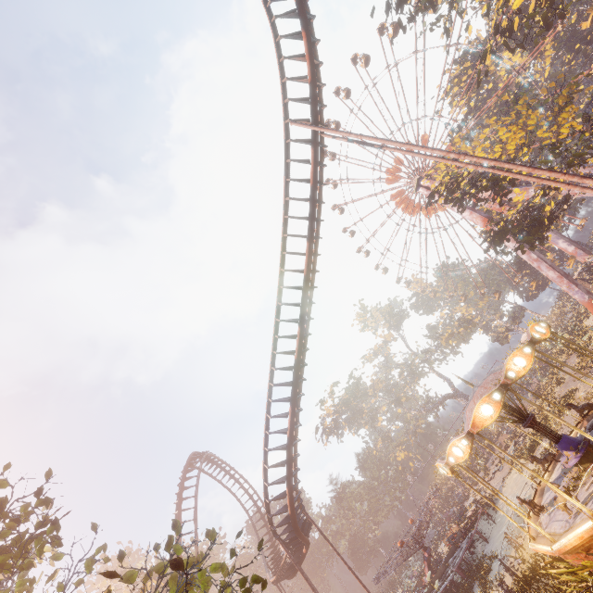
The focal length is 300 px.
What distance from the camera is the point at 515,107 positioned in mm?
23016

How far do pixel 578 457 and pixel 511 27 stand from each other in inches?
1167

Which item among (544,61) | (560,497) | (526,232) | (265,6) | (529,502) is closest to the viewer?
(560,497)

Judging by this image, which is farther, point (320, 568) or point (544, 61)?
point (320, 568)

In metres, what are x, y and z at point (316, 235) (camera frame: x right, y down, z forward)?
(1.09, -3.33, 16.28)

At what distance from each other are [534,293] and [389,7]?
65694 mm

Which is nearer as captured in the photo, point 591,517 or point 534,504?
point 591,517

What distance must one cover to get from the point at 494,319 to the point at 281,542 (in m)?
76.3

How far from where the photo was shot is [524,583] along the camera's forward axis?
12.9 metres

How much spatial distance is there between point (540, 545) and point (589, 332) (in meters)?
32.3

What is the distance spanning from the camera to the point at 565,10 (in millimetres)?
24141

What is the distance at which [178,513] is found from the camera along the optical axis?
26125 mm

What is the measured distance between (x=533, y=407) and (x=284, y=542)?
120 ft

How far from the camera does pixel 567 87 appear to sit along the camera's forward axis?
71.9 feet

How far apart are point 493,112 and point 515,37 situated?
23.6 m

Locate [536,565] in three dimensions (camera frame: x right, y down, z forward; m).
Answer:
(10.52, 11.82, 13.02)

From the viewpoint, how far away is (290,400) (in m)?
16.4

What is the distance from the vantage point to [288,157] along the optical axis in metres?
14.5

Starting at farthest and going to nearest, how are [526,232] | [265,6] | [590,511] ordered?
[526,232]
[265,6]
[590,511]

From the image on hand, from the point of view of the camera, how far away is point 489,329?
75500 mm

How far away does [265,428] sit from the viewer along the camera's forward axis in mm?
16516

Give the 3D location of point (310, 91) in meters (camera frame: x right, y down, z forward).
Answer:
(0.66, -9.41, 13.60)

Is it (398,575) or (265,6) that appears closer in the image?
(265,6)
